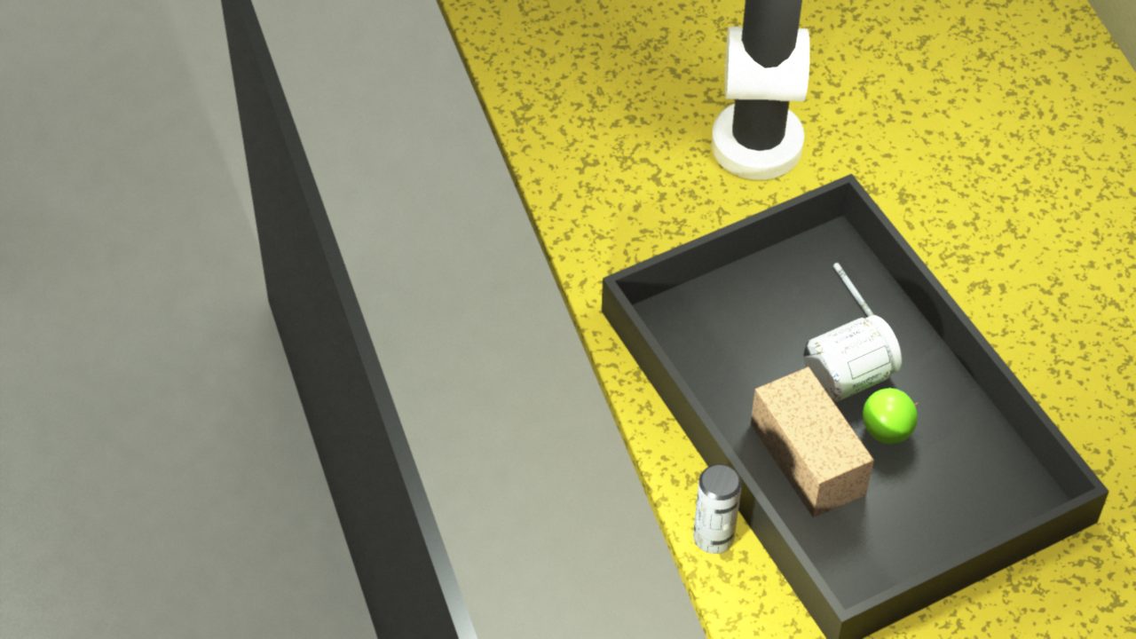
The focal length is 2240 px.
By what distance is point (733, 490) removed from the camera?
9.016 ft

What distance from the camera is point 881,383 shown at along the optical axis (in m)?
3.01

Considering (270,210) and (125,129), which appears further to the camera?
(125,129)

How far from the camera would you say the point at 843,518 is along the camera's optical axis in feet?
9.45

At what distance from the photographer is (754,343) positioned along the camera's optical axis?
9.999 feet

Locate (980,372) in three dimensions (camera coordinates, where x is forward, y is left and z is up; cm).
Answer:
(299.2, -55.2, -7.1)

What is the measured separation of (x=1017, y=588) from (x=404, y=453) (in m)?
0.80

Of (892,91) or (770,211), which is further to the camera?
(892,91)

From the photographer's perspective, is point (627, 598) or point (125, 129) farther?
point (125, 129)

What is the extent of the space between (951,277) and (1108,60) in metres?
0.51

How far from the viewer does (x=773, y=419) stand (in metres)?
2.88

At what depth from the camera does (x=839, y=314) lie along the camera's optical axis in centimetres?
308.0

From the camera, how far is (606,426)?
379.9 cm

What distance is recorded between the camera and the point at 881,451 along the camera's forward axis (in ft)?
9.66

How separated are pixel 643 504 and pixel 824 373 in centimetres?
82.1

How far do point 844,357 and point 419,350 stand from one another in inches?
45.12

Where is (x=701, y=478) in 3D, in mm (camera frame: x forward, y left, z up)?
(2759, -165, -197)
